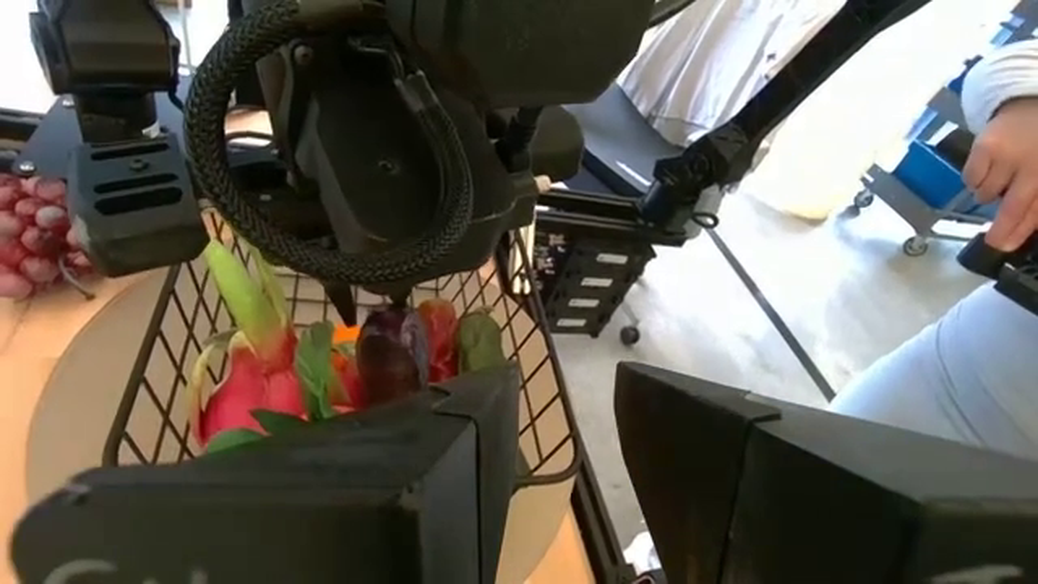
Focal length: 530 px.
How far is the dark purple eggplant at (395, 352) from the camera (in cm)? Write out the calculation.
Real span ≈ 3.4 cm
Endpoints: (358, 362), (427, 345)
Apparent span = √((427 − 358)² + (362 − 345)²) = 71 px
Depth = focal length × real span ÷ apparent span = 530 × 3.4 ÷ 71 = 25.4 cm
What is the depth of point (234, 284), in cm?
26.7
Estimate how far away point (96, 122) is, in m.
0.440
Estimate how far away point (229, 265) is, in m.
0.266
